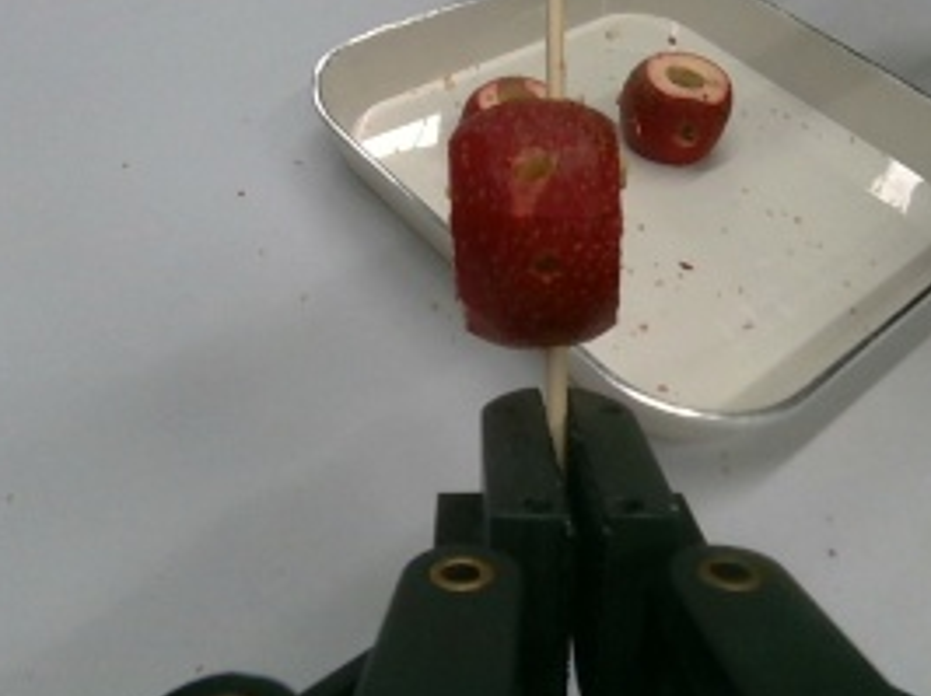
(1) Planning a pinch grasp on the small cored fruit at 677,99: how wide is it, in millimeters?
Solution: 28 millimeters
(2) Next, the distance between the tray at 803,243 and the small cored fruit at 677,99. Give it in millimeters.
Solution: 50 millimeters
